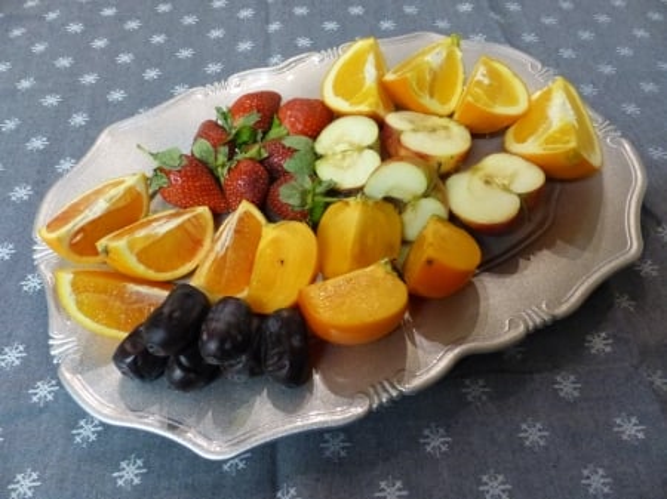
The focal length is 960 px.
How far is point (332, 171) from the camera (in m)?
0.65
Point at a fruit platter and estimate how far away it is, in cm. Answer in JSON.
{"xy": [288, 290], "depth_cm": 58.6}
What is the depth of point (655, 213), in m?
0.67
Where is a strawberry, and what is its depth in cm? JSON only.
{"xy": [186, 181], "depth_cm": 64.2}
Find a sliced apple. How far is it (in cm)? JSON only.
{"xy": [494, 191], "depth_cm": 62.6}
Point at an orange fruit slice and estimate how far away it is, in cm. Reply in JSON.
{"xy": [107, 299], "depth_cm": 59.9}
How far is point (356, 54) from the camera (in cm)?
71.0
